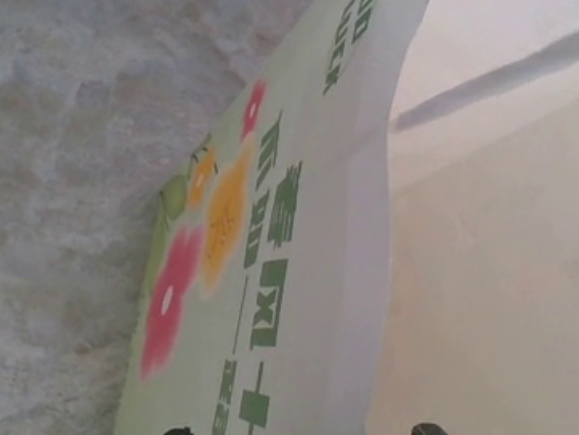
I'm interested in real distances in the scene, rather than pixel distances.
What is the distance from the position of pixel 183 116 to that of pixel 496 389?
0.245m

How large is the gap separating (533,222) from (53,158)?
24.6 cm

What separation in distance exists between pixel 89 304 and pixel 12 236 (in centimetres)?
5.1

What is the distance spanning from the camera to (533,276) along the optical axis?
213 millimetres

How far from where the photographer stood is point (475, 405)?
0.676 ft

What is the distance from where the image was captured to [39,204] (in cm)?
32.9

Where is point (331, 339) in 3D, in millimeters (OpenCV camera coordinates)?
(5, 14, 70)

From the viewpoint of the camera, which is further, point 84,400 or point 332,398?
point 84,400

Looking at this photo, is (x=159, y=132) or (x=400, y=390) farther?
(x=159, y=132)

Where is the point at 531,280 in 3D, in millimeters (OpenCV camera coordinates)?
(83, 21, 213)

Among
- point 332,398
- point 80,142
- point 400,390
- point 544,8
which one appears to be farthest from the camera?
point 80,142

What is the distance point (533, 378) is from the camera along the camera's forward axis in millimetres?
208

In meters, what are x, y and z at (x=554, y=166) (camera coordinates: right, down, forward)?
(0.090, -0.017, 0.213)

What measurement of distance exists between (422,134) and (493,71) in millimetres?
32

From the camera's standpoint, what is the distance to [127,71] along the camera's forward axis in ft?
1.209

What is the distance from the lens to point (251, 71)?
15.93 inches

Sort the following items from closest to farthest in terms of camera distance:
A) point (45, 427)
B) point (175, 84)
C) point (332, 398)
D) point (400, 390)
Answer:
point (332, 398) → point (400, 390) → point (45, 427) → point (175, 84)

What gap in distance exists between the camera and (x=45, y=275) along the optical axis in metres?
0.322

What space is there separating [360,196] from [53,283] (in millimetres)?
284

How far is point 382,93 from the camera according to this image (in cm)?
7.6

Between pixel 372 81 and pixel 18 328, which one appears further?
pixel 18 328

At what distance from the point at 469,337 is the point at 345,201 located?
0.493 ft

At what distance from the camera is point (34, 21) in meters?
0.352
